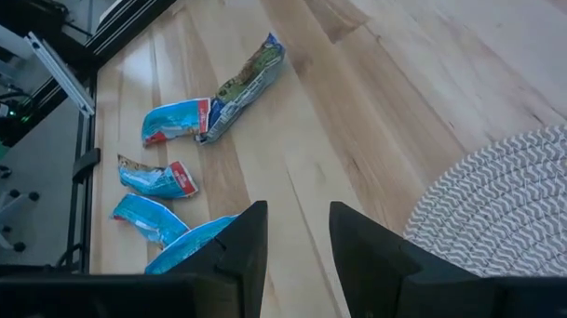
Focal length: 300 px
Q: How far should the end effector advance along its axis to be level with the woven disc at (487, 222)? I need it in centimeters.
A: 5.2
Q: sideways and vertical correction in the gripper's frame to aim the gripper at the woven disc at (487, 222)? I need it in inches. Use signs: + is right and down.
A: 4.4, 1.4
